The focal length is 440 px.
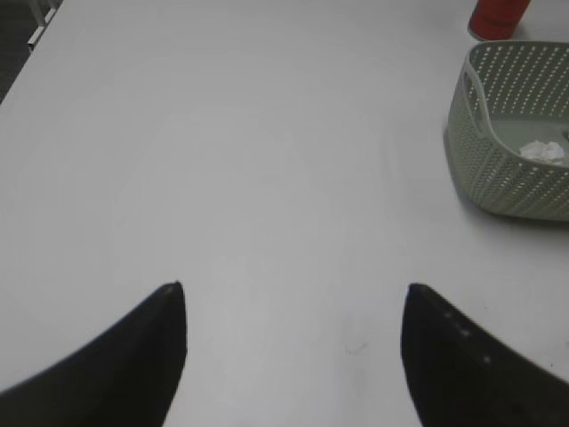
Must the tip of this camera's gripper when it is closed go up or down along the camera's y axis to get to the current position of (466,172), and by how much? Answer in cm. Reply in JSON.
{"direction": "up", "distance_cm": 5.4}

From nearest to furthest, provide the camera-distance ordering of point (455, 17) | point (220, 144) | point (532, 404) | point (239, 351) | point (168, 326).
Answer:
point (532, 404)
point (168, 326)
point (239, 351)
point (220, 144)
point (455, 17)

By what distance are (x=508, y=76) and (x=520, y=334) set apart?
0.786ft

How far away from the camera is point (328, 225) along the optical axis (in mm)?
366

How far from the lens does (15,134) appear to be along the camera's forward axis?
0.42 meters

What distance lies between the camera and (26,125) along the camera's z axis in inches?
16.92

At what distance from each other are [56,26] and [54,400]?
0.58 meters

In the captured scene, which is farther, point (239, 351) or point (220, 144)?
point (220, 144)

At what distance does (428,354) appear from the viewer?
9.9 centimetres

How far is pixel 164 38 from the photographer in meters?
0.53

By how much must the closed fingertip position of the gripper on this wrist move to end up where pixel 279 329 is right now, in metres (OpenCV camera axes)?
(-0.006, 0.062, 0.194)

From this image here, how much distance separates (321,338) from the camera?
1.021 feet

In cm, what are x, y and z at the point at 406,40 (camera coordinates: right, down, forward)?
(15.2, -19.7, 54.8)

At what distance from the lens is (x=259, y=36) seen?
0.54m

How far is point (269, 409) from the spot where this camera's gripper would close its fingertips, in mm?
197

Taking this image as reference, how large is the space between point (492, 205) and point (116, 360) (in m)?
0.35

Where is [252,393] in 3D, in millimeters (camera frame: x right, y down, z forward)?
(-21, 129, 291)

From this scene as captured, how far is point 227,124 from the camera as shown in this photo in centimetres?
44.1

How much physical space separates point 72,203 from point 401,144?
0.31 metres

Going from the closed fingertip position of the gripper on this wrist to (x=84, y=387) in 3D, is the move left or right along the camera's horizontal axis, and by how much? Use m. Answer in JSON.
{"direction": "left", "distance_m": 0.034}

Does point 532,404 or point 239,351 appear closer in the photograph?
point 532,404

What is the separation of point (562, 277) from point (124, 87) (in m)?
0.45

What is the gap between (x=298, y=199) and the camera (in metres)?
0.38

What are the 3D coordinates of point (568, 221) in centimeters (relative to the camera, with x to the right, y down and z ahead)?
(23.0, 1.8, 35.7)

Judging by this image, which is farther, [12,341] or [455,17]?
[455,17]

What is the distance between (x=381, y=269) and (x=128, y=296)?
0.638 ft

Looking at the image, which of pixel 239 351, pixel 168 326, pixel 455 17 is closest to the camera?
pixel 168 326
